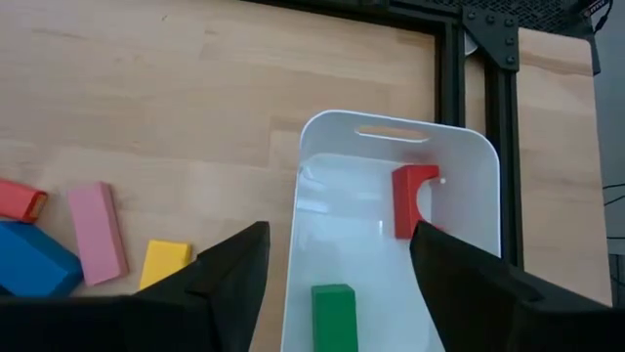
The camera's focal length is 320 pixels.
[request] how far ahead of the gripper tips is the pink block at pixel 101,247 along its axis
[reply] The pink block at pixel 101,247 is 103 millimeters ahead.
[request] fingertips to the green block at pixel 335,330, forward component along the gripper's axis only?
[reply] About 79 millimeters, forward only.
[request] gripper has to go right for the pink block at pixel 101,247?
[reply] no
[request] What's the lateral misalignment of the small red plastic block at pixel 22,199 relative to the jaws?
[reply] Roughly 225 millimeters to the left for the small red plastic block at pixel 22,199.
[request] Would the hand remain short of the small red plastic block at pixel 22,199 following a 50 millimeters forward move along its axis?
[reply] yes
